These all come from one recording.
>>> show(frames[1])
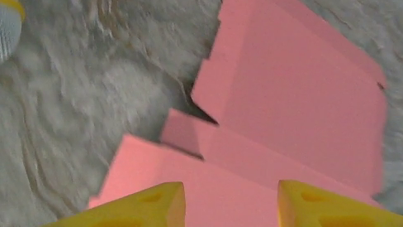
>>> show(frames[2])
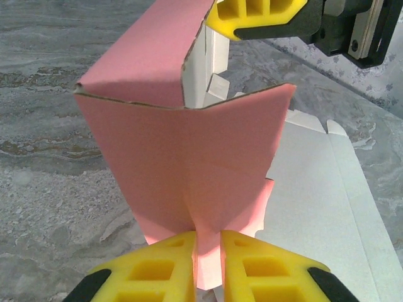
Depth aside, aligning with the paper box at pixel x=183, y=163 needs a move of 0.007 metres to the left and 0.041 metres up.
